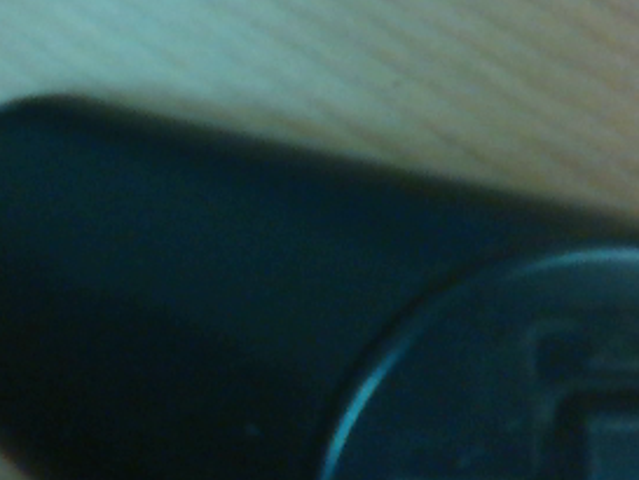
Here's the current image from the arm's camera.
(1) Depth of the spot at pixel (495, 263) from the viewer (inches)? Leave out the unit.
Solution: 4.0
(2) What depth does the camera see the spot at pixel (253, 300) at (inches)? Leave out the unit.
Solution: 4.3
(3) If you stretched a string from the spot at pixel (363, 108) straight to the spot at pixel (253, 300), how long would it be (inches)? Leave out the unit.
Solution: 1.6
